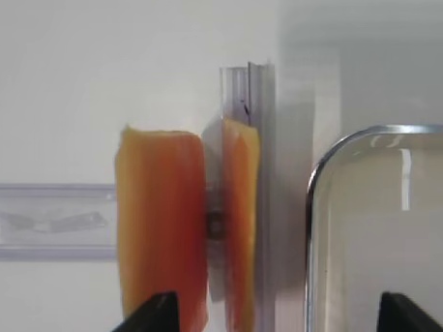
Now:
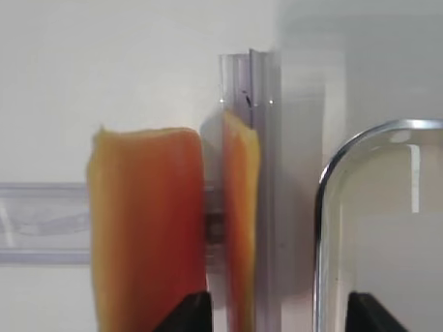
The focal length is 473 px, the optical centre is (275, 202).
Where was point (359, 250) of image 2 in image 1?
[346, 244]
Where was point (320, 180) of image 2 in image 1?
[310, 180]
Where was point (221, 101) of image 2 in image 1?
[221, 109]
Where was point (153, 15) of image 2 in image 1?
[160, 31]
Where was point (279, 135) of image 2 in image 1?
[273, 140]
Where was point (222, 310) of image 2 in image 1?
[221, 301]
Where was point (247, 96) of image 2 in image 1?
[244, 105]
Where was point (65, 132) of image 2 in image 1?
[77, 137]
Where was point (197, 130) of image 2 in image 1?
[199, 135]
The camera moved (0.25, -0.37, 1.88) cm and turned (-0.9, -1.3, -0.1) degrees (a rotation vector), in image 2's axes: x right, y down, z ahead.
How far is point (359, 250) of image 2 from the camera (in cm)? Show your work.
Match in image 1: (346, 244)
Lens distortion: small
With the camera's turn undone = (346, 244) rotated by (0.9, 1.3, 0.1) degrees = (357, 237)
Parallax in y = 237 - 250 = -13 px
Pixels from centre = 237 - 202 = 35 px
Depth = (focal length × move down - pixels from centre × move ahead) / parallax = (473 × (-0.37) - 35 × 1.88) / (-13) = (-175.01 - 65.8) / (-13) = -240.81 / (-13) = 18.5 cm
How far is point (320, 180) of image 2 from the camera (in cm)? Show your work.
Match in image 1: (310, 180)
Lens distortion: small
With the camera's turn undone = (310, 180) rotated by (0.9, 1.3, 0.1) degrees = (321, 173)
Parallax in y = 173 - 180 = -7 px, too small to triangulate
Estimated depth ≈ 18.5 cm
